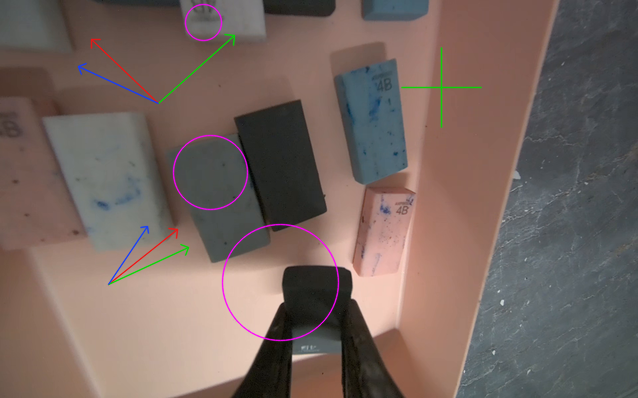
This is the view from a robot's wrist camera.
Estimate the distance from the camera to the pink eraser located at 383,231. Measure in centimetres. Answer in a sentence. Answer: Looking through the camera, the pink eraser located at 383,231 is about 10.9 cm away.
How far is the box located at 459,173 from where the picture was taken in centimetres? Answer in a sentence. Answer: The estimated depth of the box located at 459,173 from the camera is 9.3 cm.
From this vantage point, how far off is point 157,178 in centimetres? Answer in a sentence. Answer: Seen from the camera, point 157,178 lies at a depth of 8.1 cm.
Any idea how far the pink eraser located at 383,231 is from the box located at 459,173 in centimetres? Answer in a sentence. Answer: In the real scene, the pink eraser located at 383,231 and the box located at 459,173 are separated by 4.0 cm, point to point.
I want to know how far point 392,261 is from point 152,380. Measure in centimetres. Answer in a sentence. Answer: The real-world distance between point 392,261 and point 152,380 is approximately 13.3 cm.
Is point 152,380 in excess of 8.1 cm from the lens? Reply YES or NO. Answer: YES.
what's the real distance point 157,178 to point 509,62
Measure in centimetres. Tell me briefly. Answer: The estimated distance from point 509,62 to point 157,178 is 12.6 cm.
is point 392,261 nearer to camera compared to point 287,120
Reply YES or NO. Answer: NO.
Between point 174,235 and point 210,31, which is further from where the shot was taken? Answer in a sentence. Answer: Of point 210,31 and point 174,235, the one farther from the camera is point 174,235.
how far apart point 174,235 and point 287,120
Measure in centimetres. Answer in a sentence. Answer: A string stretched from point 174,235 to point 287,120 would measure 6.4 cm.
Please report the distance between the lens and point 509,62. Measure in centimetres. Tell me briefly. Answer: The camera sees point 509,62 at a depth of 7.3 cm.
